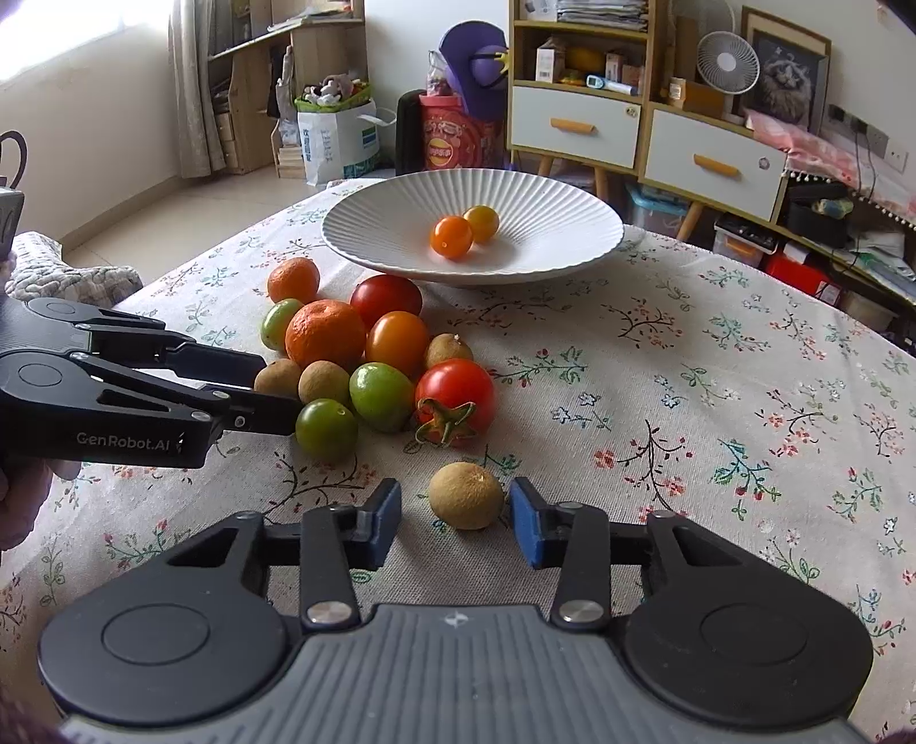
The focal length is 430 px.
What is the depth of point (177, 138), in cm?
158.9
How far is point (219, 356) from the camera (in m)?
0.187
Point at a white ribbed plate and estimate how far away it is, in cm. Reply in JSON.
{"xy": [555, 228], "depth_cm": 29.4}
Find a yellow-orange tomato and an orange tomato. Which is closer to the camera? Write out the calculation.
Yellow-orange tomato: pixel (399, 337), depth ≈ 20.0 cm
Orange tomato: pixel (481, 218), depth ≈ 29.6 cm
Comparison: 20.0 < 29.6
Closer to the camera: yellow-orange tomato
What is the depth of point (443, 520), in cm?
14.6
